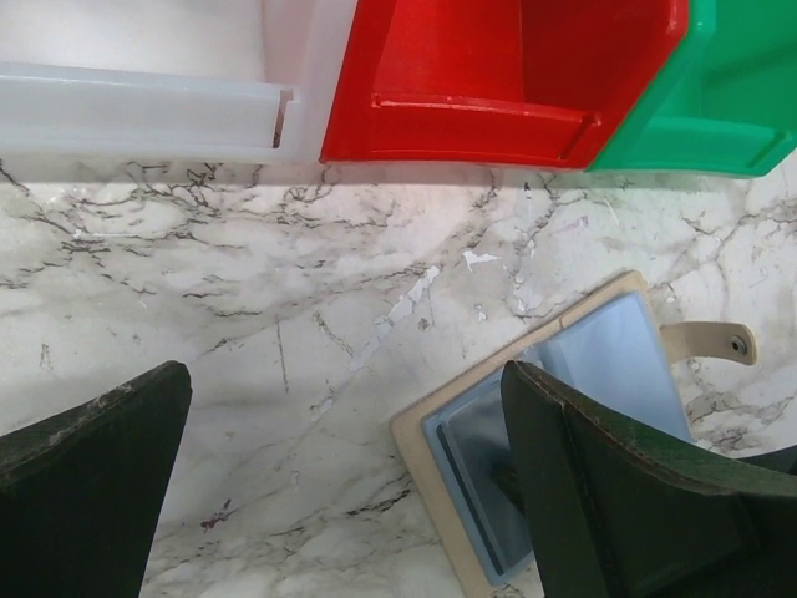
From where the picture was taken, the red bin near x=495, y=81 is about 9.6 inches away.
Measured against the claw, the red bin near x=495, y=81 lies right.
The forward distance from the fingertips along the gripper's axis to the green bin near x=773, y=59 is 6.7 inches.
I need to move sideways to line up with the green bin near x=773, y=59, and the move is 7.9 inches right.
